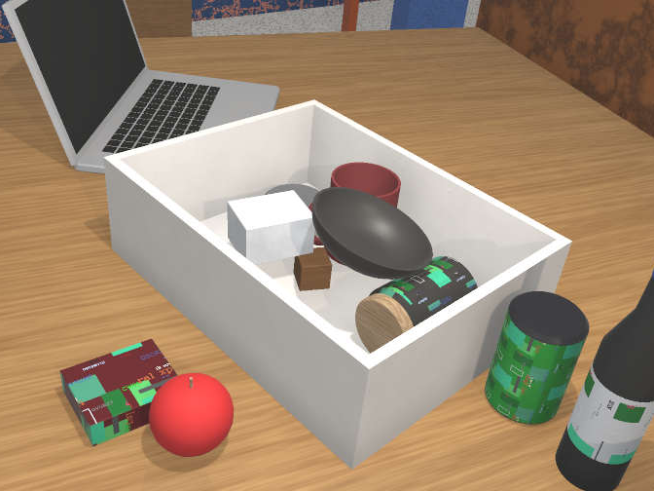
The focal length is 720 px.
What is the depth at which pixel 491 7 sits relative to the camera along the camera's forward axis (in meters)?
1.64

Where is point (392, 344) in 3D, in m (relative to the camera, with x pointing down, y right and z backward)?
(0.079, 0.053, -0.579)

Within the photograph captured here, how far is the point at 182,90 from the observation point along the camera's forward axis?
47.40 inches

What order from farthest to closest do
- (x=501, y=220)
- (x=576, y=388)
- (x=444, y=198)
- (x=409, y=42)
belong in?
1. (x=409, y=42)
2. (x=444, y=198)
3. (x=501, y=220)
4. (x=576, y=388)

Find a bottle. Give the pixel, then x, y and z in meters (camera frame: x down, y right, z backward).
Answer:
(627,380), at (0.105, 0.233, -0.549)

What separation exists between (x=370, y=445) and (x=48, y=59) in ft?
2.12

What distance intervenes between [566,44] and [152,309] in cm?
105.2

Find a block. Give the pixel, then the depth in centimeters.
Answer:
(312,270), 79.9 centimeters

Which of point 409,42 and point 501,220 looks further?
point 409,42

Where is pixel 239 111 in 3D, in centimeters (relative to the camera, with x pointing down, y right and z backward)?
(-21.3, -13.8, -115.9)

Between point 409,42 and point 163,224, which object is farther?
point 409,42

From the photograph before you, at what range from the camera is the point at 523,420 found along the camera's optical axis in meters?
0.67

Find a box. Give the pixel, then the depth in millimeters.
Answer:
[271,227], 769 millimeters

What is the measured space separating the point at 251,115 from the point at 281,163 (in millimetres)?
224

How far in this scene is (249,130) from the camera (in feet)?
2.92

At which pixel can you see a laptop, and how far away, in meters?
(117, 82), 1.130 meters

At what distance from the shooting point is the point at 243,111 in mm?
1160

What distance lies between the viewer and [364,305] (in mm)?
712

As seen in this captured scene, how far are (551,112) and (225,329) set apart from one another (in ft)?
2.82

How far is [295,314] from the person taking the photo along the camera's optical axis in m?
0.60

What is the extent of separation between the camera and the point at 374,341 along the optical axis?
72.0 centimetres
